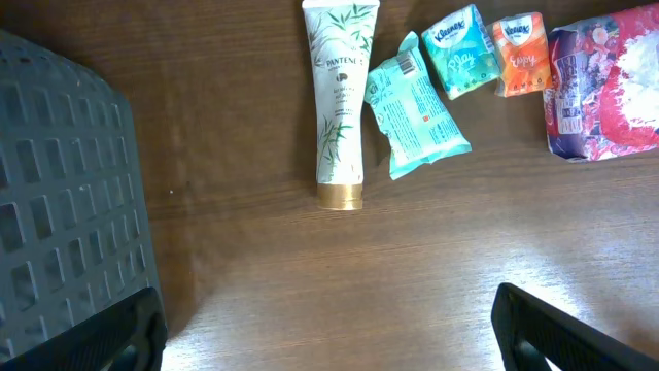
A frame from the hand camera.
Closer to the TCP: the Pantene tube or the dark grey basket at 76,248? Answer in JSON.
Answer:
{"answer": "dark grey basket"}
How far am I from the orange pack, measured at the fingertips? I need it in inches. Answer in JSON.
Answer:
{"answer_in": 13.8}
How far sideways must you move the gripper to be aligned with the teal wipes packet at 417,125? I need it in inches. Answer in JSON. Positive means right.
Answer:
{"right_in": 3.4}
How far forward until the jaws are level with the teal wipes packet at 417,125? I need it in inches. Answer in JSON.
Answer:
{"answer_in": 9.8}
